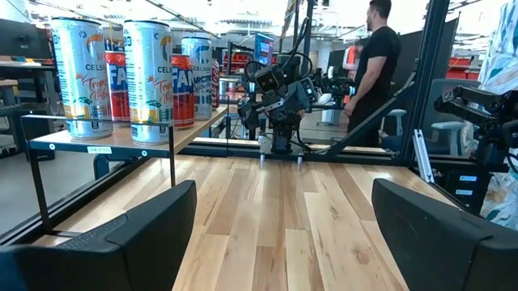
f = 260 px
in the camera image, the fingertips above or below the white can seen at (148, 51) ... Below.
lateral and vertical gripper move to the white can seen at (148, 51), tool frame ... Left: 151mm, up: 58mm.
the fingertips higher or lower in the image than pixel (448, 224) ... Higher.
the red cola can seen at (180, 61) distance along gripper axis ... 344mm.
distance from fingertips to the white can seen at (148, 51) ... 297mm.
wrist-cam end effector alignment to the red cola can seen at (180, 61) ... Left: 139mm, up: 43mm.
